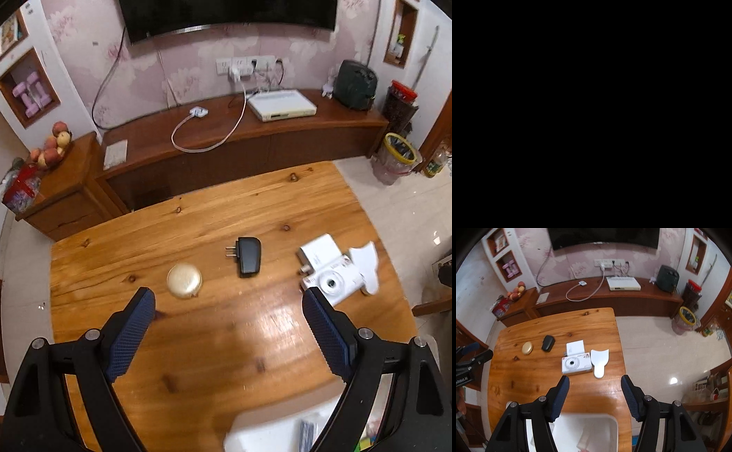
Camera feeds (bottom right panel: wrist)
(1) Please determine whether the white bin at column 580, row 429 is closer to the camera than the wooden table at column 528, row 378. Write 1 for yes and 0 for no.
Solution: 1
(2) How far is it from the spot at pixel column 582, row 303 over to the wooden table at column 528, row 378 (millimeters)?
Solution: 832 mm
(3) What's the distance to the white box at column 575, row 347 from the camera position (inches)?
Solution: 12.2 in
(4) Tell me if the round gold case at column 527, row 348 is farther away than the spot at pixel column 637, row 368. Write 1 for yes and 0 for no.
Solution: 0
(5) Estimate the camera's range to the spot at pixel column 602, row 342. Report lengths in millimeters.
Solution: 338 mm
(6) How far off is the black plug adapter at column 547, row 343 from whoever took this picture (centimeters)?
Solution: 32.8 cm
